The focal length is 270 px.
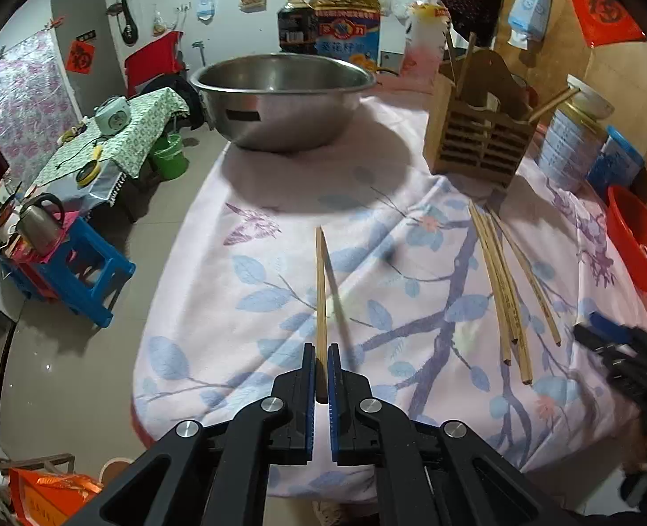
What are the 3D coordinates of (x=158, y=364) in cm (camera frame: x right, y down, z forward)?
(-13.8, 8.2, 18.6)

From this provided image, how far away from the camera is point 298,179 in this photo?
33.4cm

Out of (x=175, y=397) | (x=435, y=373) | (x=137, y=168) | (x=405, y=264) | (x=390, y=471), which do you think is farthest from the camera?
(x=137, y=168)

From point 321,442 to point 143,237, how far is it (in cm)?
155.6

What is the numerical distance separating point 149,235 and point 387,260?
4.869ft

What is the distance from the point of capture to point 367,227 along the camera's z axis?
28.6cm

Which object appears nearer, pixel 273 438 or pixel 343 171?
pixel 273 438

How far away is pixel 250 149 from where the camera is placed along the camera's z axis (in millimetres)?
358

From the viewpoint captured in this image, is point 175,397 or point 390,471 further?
point 175,397

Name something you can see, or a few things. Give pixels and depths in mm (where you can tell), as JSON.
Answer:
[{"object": "red basket", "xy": [634, 247]}, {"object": "slatted wooden holder", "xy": [480, 146], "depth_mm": 306}, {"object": "blue stool", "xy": [67, 274]}, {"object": "steel bowl", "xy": [280, 101], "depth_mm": 268}, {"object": "tin can", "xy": [567, 146]}]

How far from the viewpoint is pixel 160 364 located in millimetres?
186

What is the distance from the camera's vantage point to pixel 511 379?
186mm

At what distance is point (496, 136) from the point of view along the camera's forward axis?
0.288 metres

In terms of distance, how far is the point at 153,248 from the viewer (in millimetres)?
1251

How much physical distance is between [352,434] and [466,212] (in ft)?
1.058

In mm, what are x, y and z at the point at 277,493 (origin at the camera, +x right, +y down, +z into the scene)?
(-34, 172, 148)

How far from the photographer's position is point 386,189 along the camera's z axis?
327 millimetres

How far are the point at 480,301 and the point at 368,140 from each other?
0.297m
